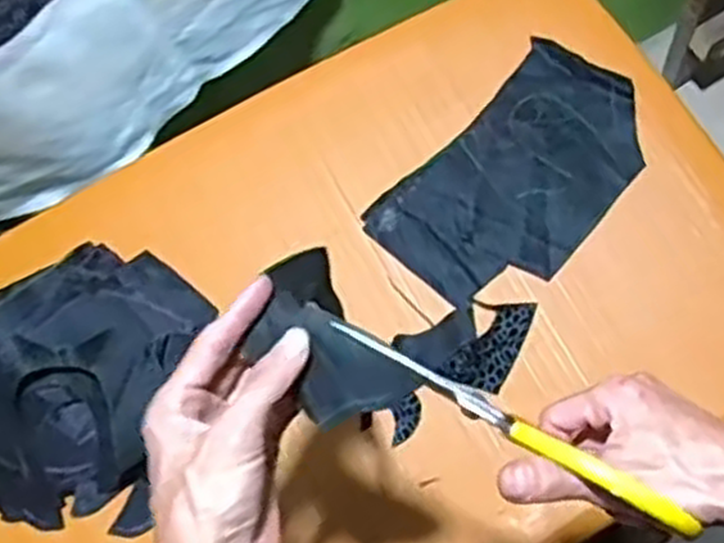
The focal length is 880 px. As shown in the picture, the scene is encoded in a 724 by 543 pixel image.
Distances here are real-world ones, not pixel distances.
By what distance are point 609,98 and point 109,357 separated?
488 mm

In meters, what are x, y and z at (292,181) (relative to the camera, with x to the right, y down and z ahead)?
(-0.060, -0.085, 0.832)

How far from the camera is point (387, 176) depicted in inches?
31.51

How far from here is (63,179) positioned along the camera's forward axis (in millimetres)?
913

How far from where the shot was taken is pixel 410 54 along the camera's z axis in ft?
2.851

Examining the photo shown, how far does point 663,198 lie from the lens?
75.1 centimetres

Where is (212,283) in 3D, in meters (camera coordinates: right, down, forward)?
(-0.125, 0.009, 0.795)

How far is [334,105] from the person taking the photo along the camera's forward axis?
87.0 centimetres

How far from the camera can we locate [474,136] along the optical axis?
0.787 meters

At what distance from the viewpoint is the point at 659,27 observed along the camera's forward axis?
1283 millimetres

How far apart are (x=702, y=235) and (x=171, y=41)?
53.7 centimetres

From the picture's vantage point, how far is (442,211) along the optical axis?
30.48 inches

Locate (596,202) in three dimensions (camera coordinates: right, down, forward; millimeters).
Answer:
(212, -62, 758)

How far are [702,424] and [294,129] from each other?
21.22 inches

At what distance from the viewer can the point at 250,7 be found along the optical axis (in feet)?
2.984

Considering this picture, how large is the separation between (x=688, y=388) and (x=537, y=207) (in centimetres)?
20.1

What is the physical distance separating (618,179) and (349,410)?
39.4 cm

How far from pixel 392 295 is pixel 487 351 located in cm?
9.8
